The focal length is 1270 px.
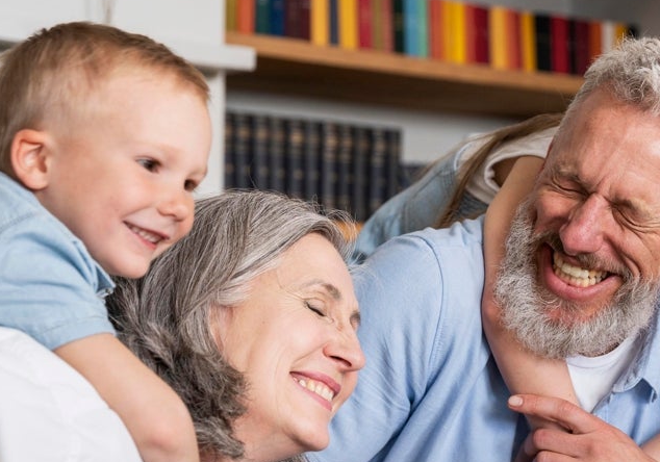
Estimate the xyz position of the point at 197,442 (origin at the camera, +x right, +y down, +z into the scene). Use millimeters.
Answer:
(-115, 184, 1097)

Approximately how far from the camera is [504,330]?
4.99 feet

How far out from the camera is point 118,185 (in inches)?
45.2

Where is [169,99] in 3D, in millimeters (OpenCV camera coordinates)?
(-148, -121, 1175)

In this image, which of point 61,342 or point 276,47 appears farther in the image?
point 276,47

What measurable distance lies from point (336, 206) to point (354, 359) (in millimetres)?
2567

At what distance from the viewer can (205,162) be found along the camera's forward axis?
4.08 feet

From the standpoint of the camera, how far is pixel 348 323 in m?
1.26

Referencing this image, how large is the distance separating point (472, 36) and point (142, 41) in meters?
3.04

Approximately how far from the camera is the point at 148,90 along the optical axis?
1.17 meters

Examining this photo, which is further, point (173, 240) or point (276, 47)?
point (276, 47)

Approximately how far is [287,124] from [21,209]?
2720 millimetres

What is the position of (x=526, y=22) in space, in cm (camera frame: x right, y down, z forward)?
(64, -68, 423)

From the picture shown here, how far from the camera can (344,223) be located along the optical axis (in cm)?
154

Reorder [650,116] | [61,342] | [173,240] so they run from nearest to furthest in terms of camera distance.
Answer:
1. [61,342]
2. [173,240]
3. [650,116]

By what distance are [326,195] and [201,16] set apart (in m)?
0.83

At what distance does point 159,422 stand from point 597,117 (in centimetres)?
78

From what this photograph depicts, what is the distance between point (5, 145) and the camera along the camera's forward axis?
46.5 inches

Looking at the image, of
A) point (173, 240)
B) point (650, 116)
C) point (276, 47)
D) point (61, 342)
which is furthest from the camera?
point (276, 47)

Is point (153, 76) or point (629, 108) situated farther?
point (629, 108)

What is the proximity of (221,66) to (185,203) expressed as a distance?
73.0 inches

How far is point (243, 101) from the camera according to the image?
13.4 ft

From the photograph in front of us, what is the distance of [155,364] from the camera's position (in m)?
1.17
